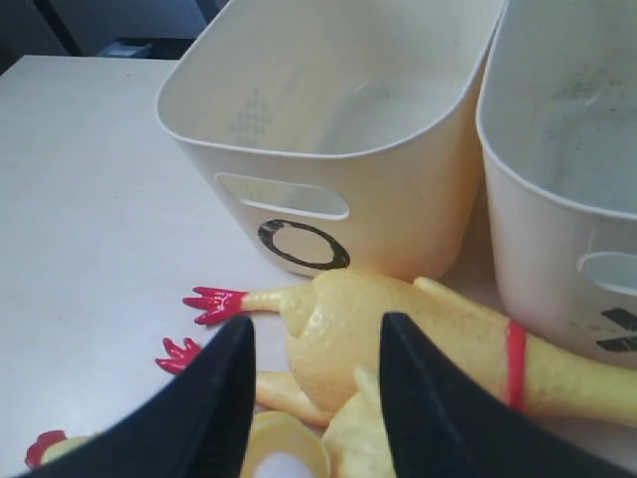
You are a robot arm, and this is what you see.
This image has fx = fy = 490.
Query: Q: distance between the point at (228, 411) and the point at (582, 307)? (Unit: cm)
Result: roughly 18.6cm
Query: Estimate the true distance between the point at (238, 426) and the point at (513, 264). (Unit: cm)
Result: roughly 17.6cm
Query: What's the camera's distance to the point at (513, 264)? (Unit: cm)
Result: roughly 23.4cm
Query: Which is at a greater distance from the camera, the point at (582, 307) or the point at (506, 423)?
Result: the point at (582, 307)
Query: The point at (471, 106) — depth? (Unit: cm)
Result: roughly 22.0cm
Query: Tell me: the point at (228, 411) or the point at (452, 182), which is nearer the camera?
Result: the point at (228, 411)
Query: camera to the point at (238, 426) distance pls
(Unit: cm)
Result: roughly 9.8cm
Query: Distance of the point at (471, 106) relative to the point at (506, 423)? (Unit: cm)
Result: roughly 17.3cm
